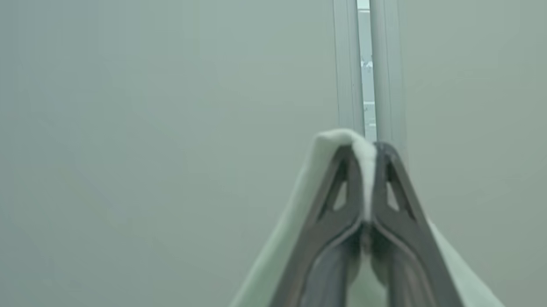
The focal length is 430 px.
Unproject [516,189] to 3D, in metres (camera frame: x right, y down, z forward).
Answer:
(0.308, 0.046, 0.500)

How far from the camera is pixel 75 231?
0.50 meters

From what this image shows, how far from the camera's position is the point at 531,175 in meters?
0.50

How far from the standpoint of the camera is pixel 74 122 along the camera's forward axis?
0.52 m

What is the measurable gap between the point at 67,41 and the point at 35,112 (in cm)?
8.8

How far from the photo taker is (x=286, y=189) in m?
0.51

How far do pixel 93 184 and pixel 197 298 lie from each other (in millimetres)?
169

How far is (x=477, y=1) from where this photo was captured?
531 mm

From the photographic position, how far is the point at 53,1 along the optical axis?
0.53m

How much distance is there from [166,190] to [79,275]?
0.403ft

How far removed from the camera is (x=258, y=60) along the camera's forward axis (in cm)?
52.4

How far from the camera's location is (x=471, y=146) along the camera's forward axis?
0.51 m

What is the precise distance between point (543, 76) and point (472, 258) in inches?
10.35

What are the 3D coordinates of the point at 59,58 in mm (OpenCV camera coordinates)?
(-239, -109, 524)

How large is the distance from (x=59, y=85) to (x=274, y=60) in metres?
0.24

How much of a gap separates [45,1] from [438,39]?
477mm

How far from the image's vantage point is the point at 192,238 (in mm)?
499

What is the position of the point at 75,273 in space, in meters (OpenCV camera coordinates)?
(-0.204, 0.126, 0.495)
